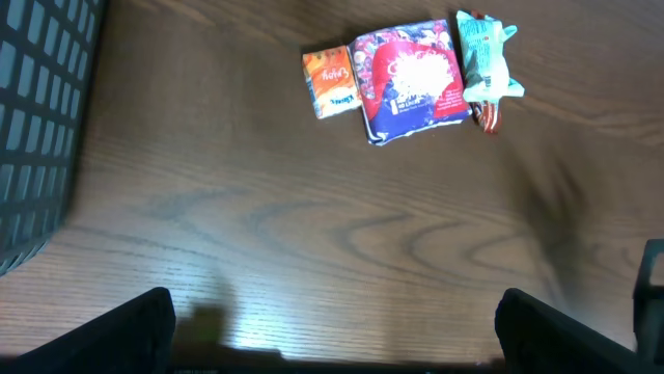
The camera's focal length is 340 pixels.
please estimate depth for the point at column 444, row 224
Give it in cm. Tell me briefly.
The point at column 444, row 224 is at a depth of 46.9 centimeters.
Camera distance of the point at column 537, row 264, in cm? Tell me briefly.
From the viewpoint of this photo, the point at column 537, row 264 is 51.3 centimeters away.
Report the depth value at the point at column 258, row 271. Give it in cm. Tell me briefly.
Measured from the camera, the point at column 258, row 271 is 40.3 centimeters away.
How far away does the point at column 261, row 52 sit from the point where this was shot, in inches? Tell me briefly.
The z-distance from the camera to the point at column 261, row 52 is 15.8 inches.
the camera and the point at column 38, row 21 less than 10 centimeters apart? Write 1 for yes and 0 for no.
0
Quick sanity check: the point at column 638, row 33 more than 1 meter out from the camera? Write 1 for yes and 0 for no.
0
